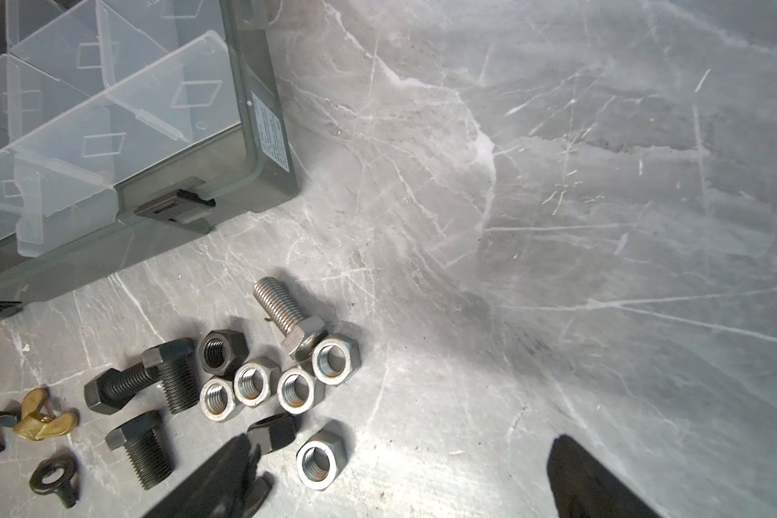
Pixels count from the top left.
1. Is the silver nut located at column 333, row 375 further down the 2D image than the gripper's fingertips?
No.
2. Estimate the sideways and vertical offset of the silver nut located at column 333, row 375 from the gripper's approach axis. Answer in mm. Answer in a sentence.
Move 34 millimeters left and 37 millimeters down.
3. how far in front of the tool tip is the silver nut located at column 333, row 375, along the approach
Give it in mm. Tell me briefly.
Approximately 68 millimeters.
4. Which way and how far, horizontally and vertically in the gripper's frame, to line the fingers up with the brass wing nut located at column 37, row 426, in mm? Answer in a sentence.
Shift 250 millimeters left and 101 millimeters down.
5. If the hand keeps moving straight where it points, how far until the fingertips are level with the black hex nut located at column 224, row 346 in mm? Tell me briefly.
98 millimeters along the approach axis.
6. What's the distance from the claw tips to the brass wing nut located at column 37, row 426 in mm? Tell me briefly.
Looks like 285 millimeters.
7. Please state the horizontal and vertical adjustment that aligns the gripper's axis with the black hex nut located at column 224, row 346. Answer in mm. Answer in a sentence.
It's 109 millimeters left and 41 millimeters down.
